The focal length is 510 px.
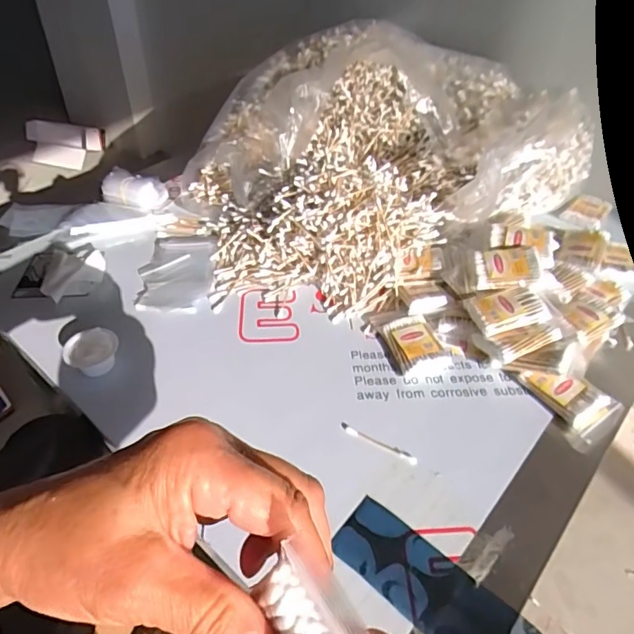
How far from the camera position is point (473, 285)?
1.912 ft

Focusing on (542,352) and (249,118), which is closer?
(542,352)

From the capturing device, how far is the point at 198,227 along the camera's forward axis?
73.5 centimetres

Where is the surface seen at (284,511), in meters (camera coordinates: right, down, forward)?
(-0.011, 0.068, 0.179)

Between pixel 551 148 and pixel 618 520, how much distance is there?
0.672 metres

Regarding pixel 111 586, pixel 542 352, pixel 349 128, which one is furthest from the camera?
pixel 349 128

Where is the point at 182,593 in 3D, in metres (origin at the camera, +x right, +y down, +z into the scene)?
(-0.044, 0.090, 0.165)

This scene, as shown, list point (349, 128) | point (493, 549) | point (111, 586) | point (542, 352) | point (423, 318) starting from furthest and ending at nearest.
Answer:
1. point (349, 128)
2. point (423, 318)
3. point (542, 352)
4. point (493, 549)
5. point (111, 586)

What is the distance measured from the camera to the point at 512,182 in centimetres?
70.9

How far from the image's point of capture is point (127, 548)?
0.162 meters

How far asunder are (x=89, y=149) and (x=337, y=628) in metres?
1.911

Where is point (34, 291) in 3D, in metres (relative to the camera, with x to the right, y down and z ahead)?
(-0.351, -0.032, 0.631)

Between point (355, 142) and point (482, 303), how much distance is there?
411 mm

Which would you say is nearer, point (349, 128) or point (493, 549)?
point (493, 549)

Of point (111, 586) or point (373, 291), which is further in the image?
point (373, 291)

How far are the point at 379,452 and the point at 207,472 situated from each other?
337 millimetres

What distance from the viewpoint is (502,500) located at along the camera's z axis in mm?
459

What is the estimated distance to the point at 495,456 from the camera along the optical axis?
48.9 centimetres

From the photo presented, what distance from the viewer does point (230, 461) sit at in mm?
180

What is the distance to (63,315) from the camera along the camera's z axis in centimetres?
60.3

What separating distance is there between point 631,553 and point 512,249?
642mm

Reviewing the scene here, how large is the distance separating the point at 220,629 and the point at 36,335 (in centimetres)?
52.4

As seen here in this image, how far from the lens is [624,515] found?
92.1 cm
